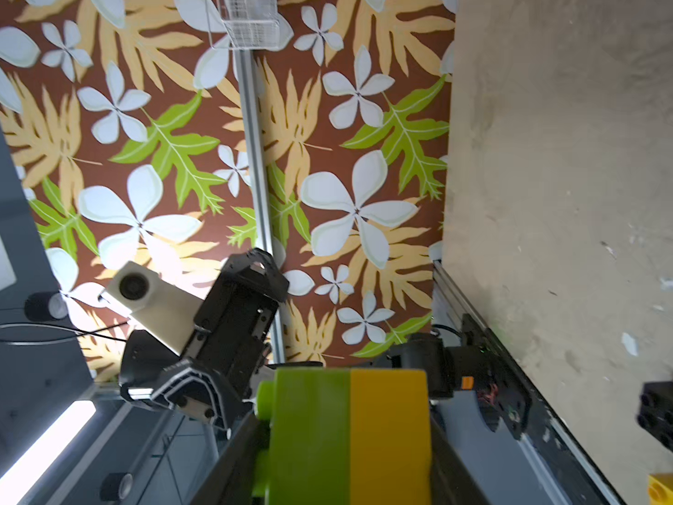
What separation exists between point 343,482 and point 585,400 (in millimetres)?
345

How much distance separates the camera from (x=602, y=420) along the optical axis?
28.6cm

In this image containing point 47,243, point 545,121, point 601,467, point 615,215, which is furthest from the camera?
point 47,243

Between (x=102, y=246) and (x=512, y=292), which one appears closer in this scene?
(x=512, y=292)

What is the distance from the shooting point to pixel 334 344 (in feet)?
2.747

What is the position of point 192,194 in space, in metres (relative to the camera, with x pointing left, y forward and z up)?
(0.322, 0.692, 0.121)

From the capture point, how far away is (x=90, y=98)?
0.623 meters

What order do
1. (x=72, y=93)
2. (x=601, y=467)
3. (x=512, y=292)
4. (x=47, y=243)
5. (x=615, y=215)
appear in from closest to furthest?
(x=615, y=215) → (x=601, y=467) → (x=512, y=292) → (x=72, y=93) → (x=47, y=243)

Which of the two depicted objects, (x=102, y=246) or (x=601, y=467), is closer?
(x=601, y=467)

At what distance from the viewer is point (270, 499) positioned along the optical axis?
2.84 inches

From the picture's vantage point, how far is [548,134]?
33.3 cm

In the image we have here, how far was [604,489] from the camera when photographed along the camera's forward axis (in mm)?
288

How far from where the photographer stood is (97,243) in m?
0.725

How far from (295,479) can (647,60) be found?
334 mm

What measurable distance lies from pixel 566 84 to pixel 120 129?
763 mm

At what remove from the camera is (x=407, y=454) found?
7.5 centimetres

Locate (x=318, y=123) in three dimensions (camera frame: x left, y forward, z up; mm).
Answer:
(39, 658, 255)

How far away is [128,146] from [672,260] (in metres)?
0.835

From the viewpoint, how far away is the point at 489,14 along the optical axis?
440 millimetres

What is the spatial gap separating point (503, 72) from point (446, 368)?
0.397m

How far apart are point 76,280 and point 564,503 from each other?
100.1 cm

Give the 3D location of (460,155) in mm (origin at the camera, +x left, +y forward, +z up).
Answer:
(-227, 570, 166)
